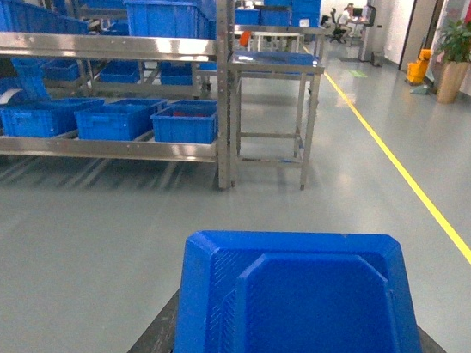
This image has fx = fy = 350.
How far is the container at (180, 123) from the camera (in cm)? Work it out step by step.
Real size ≈ 35.4 cm
Edges: (153, 123), (216, 123)
Apparent size = 216 - 153 = 63 px
Depth = focal length * real size / apparent size = 350 * 35.4 / 63 = 196.7 cm
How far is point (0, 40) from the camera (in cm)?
169.4
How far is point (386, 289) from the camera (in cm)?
6.7
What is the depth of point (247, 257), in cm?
6.7
